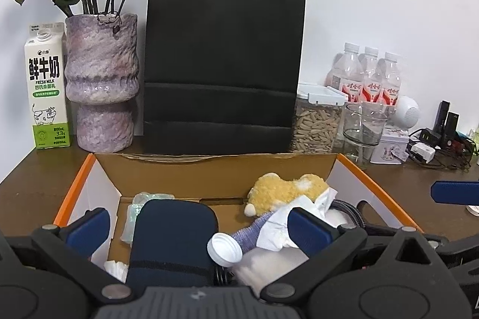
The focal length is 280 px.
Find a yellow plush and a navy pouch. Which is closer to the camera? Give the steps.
Yellow plush: at (284, 190), depth ≈ 30.4 cm
Navy pouch: at (175, 239), depth ≈ 21.9 cm
Comparison: 21.9 < 30.4
Closer to the camera: navy pouch
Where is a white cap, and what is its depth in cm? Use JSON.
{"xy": [224, 250], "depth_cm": 21.1}
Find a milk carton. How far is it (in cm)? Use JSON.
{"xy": [46, 85], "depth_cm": 44.1}
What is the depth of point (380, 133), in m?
0.475
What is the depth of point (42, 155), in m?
0.458
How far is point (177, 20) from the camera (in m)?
0.407
